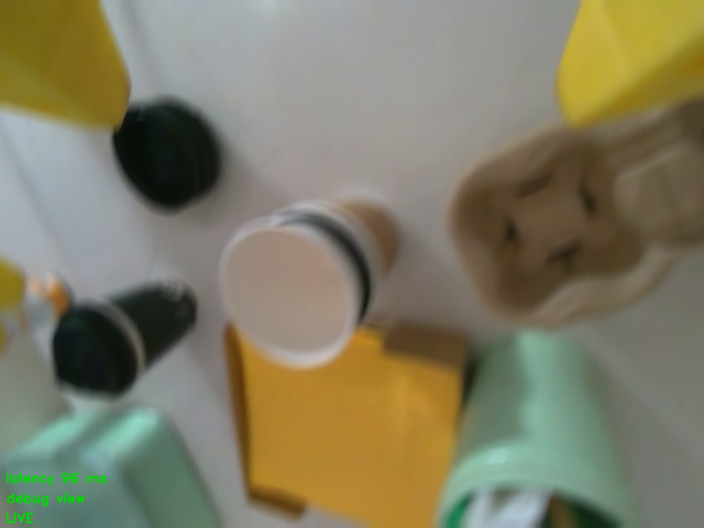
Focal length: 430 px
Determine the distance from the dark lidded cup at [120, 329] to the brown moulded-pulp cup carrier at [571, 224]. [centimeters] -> 35.0 cm
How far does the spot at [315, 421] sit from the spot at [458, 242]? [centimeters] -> 23.6 cm
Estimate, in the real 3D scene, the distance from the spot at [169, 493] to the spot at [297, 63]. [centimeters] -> 50.1 cm
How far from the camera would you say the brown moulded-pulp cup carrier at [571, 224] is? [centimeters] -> 26.3 cm
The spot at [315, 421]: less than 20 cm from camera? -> no
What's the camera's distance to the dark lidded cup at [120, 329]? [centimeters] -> 35.8 cm
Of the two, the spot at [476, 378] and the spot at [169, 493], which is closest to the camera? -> the spot at [476, 378]
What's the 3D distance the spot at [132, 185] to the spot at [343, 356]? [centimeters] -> 24.3 cm
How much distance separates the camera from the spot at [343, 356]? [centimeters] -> 36.3 cm
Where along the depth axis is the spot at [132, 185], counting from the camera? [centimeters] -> 38.7 cm
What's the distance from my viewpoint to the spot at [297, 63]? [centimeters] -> 33.5 cm
